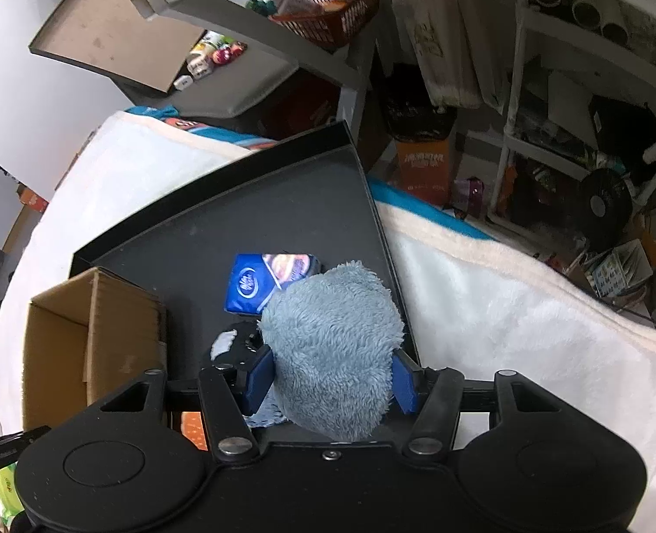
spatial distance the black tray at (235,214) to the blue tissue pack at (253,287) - 10 cm
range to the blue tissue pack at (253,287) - 25 cm
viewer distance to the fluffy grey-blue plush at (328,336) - 12 cm
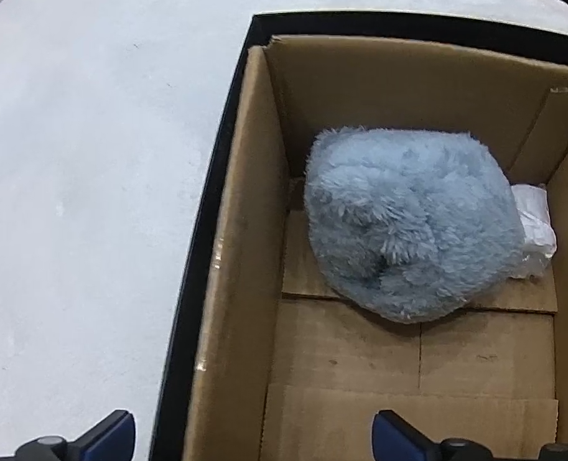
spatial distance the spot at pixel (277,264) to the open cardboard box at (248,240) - 5 cm
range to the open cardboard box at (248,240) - 16 cm
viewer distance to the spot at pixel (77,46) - 37 cm
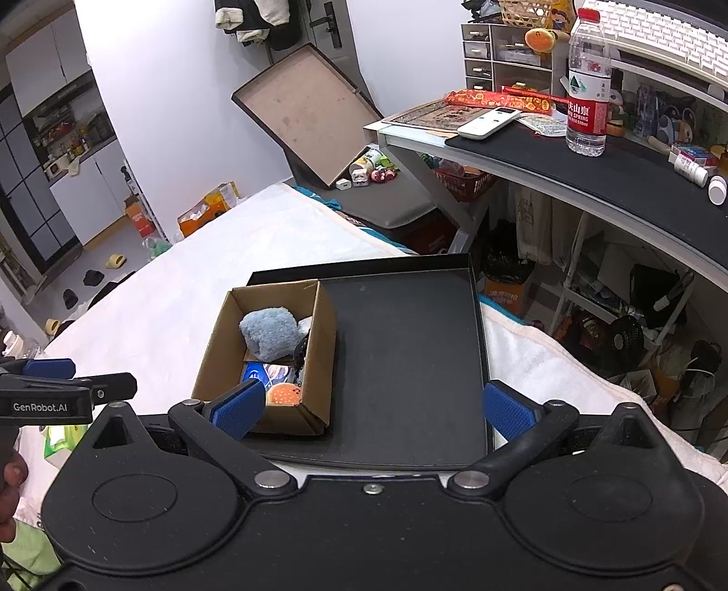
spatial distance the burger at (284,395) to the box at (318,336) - 9 cm
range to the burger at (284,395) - 39 cm
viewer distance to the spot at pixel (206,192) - 158 cm
